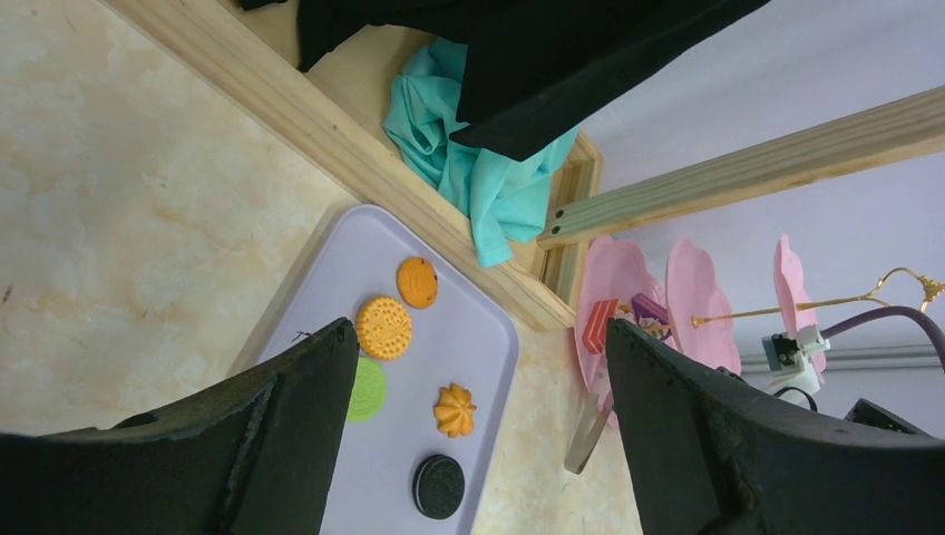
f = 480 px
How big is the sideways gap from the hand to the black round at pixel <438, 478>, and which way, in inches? Left by 1.3 in
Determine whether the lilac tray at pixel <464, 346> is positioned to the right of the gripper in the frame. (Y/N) N
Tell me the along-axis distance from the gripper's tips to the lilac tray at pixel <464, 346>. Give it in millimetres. 144 mm
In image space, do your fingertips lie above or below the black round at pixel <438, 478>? Above
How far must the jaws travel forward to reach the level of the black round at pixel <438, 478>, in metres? 0.033 m
